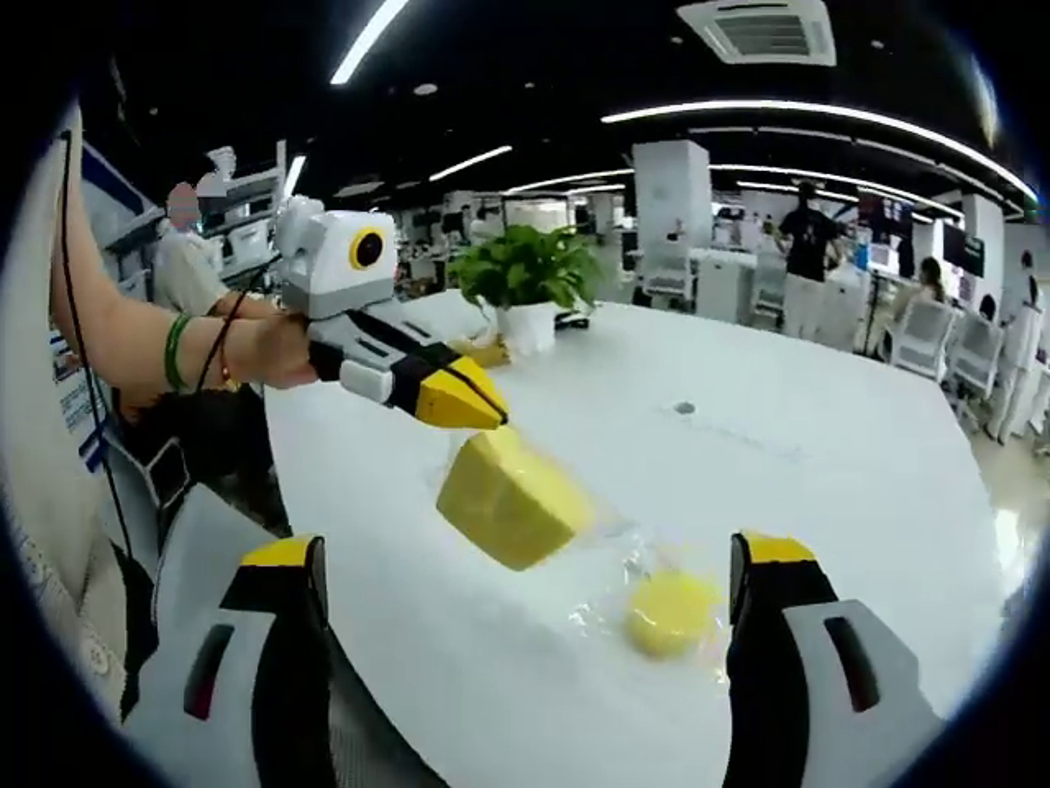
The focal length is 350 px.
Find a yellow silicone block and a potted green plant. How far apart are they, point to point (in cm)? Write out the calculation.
Yellow silicone block: at (511, 493), depth ≈ 19.6 cm
Potted green plant: at (525, 279), depth ≈ 75.4 cm
Gap in the image plane ≈ 30.7 cm
Depth gap = 75.4 - 19.6 = 55.8 cm
Straight-line distance = √(gap in the image plane² + depth gap²) = √(30.7² + 55.8²) = 63.7 cm
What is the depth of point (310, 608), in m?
0.062
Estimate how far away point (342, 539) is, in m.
0.371
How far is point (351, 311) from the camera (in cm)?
20.9
